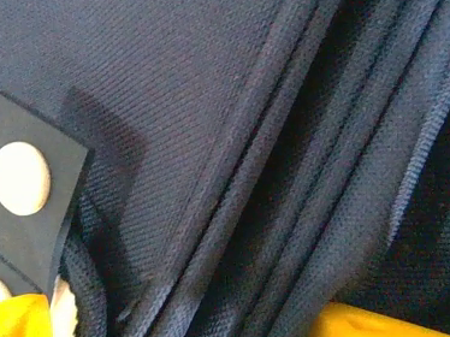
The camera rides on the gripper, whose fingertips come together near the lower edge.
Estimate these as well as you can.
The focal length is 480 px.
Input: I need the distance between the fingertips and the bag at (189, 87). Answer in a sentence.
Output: The straight-line distance between the gripper tips and the bag at (189, 87) is 1.8 inches.
